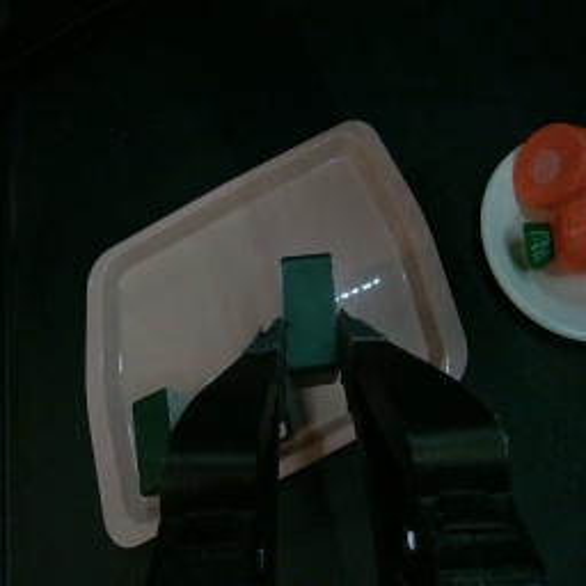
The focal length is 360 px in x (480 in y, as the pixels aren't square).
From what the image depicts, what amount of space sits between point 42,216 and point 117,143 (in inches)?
3.11

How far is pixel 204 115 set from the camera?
1.002 ft

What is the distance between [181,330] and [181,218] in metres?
0.062

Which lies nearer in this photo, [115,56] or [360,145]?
[360,145]

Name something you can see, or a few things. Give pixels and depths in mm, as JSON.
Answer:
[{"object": "pink tray", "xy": [207, 301], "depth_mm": 245}, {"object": "white plate", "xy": [509, 259], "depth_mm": 210}]

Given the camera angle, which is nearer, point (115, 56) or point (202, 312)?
point (202, 312)

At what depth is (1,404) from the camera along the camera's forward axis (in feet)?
0.833

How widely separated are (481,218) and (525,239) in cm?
2.7

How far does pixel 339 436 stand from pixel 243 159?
0.572 ft

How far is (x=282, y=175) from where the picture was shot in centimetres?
26.0

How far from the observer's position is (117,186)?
29.9 centimetres

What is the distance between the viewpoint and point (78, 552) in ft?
0.699

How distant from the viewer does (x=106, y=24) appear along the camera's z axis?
1.205ft

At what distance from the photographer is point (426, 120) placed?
0.261 metres

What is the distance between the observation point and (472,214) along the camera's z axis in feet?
0.763

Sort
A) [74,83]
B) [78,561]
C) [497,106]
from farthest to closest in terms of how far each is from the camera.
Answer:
[74,83]
[497,106]
[78,561]

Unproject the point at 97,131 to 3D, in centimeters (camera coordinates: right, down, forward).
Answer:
(-18.0, -10.9, 32.5)

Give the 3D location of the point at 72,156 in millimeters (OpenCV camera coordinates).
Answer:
(-201, -91, 321)
